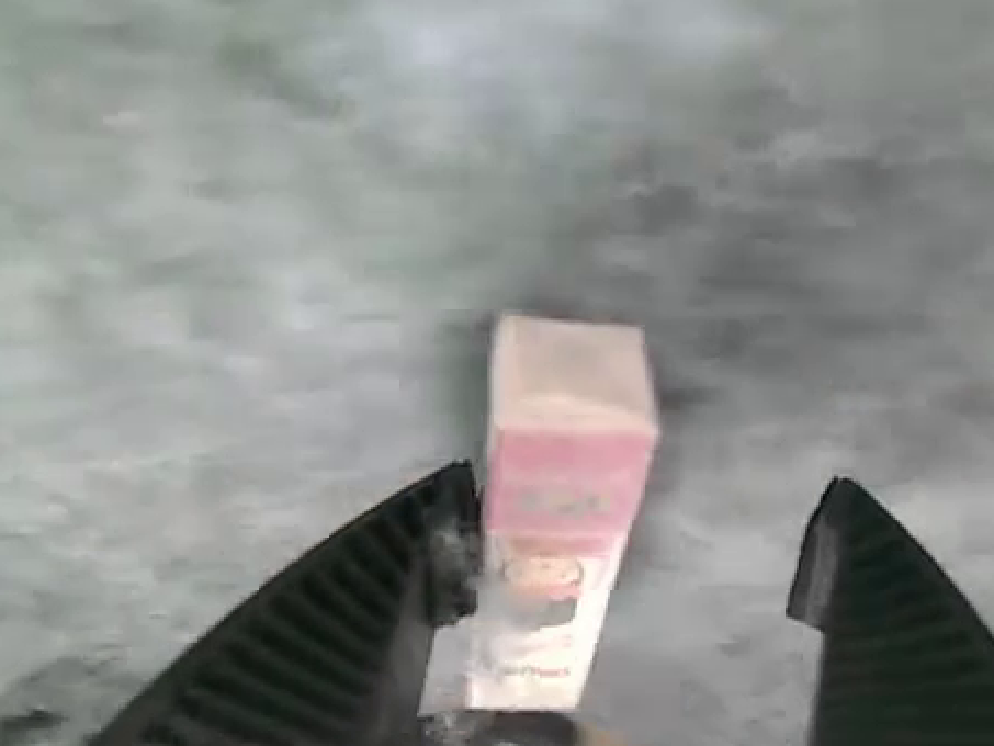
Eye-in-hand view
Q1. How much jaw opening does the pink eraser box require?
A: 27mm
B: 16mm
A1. B

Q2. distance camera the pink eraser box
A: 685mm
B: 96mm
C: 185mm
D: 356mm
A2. B

